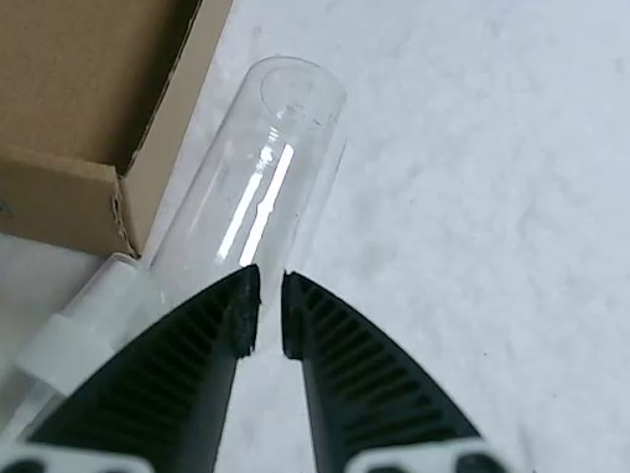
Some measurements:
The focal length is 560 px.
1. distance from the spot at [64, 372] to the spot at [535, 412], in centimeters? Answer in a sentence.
The estimated distance from the spot at [535, 412] to the spot at [64, 372] is 14.1 cm.
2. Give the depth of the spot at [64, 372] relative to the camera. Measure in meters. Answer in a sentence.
Relative to the camera, the spot at [64, 372] sits at a depth of 0.147 m.
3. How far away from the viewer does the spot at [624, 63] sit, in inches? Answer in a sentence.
In camera coordinates, the spot at [624, 63] has a depth of 10.1 in.
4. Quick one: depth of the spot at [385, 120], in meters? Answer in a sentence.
The spot at [385, 120] lies at roughly 0.221 m from the camera.
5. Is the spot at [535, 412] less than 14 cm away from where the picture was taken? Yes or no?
No.
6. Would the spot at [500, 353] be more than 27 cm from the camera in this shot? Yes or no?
No.
